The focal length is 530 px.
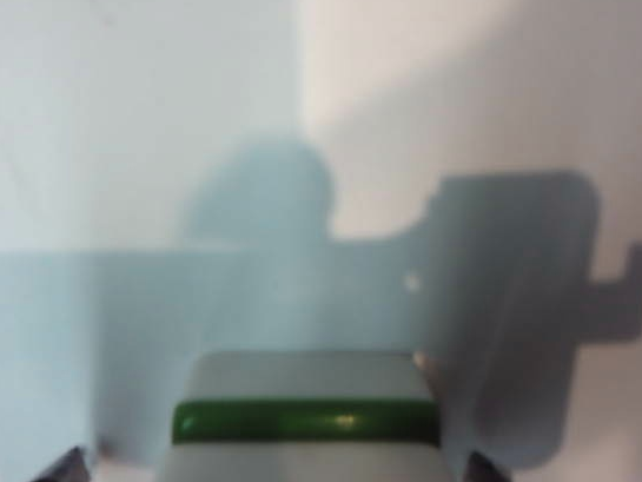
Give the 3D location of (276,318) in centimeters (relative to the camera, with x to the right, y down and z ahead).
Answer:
(-0.8, 1.5, 10.0)

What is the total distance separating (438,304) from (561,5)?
0.054 meters

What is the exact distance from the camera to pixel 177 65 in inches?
3.36

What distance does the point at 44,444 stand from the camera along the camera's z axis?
0.345 ft

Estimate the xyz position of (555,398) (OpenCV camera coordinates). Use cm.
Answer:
(4.8, 3.3, 10.9)

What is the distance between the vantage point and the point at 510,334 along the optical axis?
104 mm

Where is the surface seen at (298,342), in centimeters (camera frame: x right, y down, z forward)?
(-0.4, 1.9, 10.2)

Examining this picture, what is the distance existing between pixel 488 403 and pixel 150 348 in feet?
0.224

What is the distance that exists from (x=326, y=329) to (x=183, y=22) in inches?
2.27

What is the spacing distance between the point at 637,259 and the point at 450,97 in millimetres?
48

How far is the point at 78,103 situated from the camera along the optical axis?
0.086m

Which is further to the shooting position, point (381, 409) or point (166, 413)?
point (166, 413)

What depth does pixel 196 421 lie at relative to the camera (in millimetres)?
82

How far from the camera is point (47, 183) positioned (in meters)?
0.090

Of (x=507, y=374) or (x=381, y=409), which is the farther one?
(x=507, y=374)

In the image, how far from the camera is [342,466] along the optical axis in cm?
7.6

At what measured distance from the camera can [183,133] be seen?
89 millimetres

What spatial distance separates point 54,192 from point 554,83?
0.279 feet

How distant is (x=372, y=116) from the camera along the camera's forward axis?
0.090 metres
